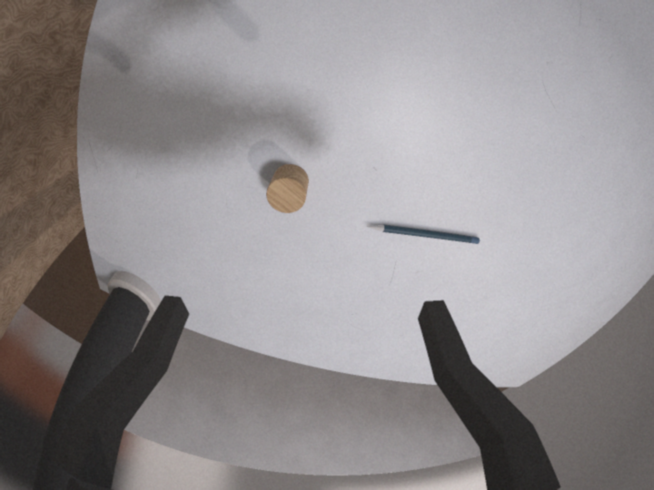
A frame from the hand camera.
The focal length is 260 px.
whats the distance to the cylinder at (x=288, y=189) from the gripper fingers
(Unit: cm)
11
Does the end effector need a leftward or rightward shift to align with the pen at (x=425, y=233)?
right
How far is the spot at pixel (x=281, y=29) displaced sideways from the gripper fingers? (Unit: cm) Use signs: + is right.
-2
How far the fingers are from the spot at pixel (x=524, y=298)? (Unit: cm)
38
How far is the spot at pixel (x=256, y=230) laterally from where the fingertips are? (Unit: cm) Positive means right.
-6
Tell me whether the jaws would still fall short of the pen at (x=425, y=233) once pushed 20 cm along their axis. (Y/N)
N
